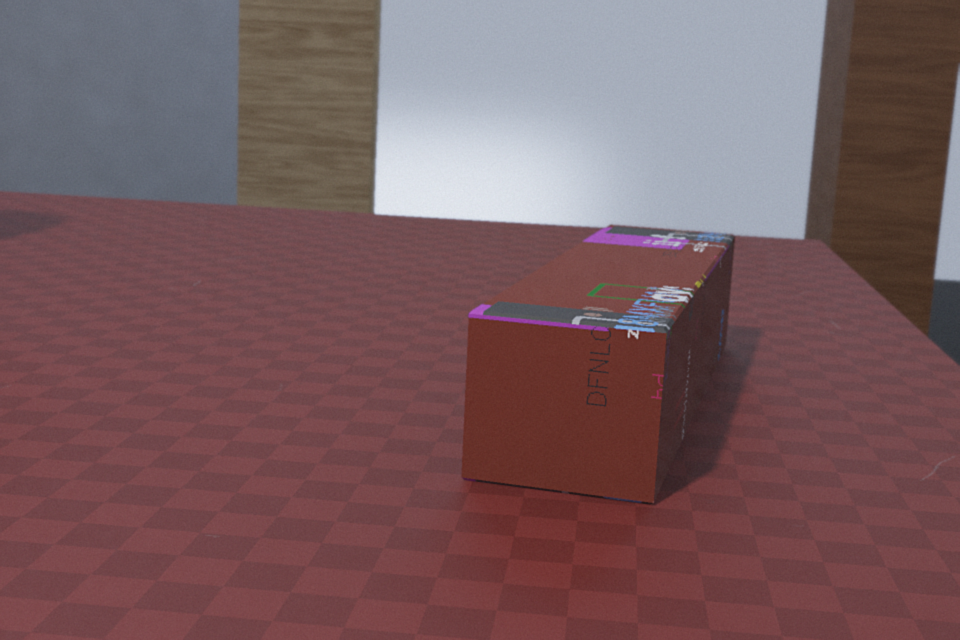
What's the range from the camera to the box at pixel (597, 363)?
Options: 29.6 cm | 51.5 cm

29.6 cm

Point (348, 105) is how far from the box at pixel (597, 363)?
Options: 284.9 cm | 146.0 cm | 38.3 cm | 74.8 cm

284.9 cm

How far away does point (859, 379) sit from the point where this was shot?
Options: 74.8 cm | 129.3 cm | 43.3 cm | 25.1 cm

43.3 cm

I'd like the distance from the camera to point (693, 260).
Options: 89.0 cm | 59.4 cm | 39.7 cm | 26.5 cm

39.7 cm

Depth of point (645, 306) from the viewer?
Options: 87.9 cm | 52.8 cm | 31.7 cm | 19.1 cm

31.7 cm

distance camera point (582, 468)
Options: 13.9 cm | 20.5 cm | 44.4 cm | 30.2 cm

30.2 cm

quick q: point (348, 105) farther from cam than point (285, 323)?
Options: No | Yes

Yes

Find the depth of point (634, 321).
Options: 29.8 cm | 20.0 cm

29.8 cm

